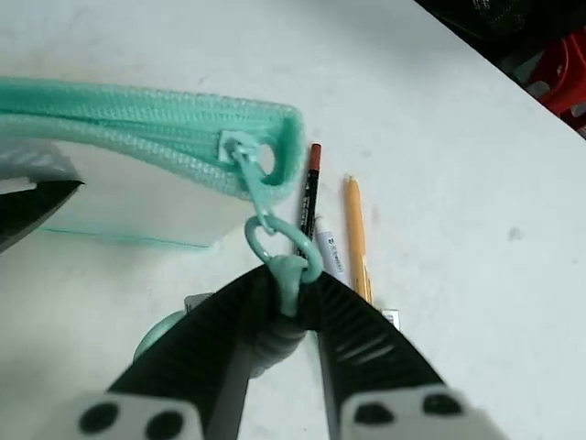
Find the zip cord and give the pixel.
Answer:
(274, 240)

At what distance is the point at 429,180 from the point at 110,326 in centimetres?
28.9

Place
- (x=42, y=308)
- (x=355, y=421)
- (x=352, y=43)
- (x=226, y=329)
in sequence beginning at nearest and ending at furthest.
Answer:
(x=355, y=421)
(x=226, y=329)
(x=42, y=308)
(x=352, y=43)

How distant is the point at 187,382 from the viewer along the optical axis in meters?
0.08

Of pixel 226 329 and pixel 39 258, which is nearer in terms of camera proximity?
pixel 226 329

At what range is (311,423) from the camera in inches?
11.43

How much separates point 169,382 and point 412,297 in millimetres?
288

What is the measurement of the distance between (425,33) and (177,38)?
0.827 ft

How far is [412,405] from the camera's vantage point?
77 mm

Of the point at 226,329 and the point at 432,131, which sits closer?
the point at 226,329

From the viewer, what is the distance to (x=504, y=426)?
341 millimetres

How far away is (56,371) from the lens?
24.9cm

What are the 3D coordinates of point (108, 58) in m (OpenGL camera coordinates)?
(-0.146, 0.122, -0.313)

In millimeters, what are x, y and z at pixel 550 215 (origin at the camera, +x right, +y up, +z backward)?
(254, 5, -423)

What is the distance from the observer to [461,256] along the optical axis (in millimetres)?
372

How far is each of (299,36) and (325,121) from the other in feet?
0.28

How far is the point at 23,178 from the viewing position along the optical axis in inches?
6.77

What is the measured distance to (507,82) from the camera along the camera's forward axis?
0.45 m
